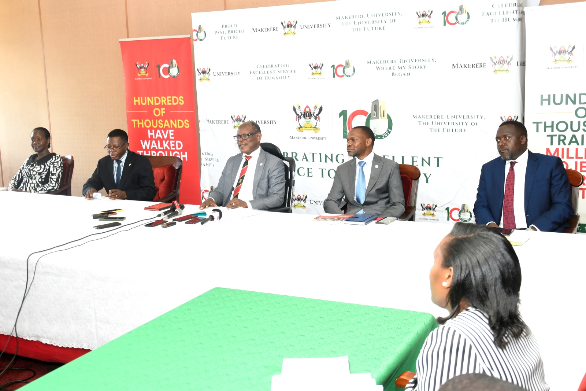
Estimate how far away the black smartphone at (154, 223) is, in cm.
318.2
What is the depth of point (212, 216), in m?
3.250
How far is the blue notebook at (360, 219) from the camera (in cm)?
309.2
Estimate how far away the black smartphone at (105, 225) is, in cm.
312.7
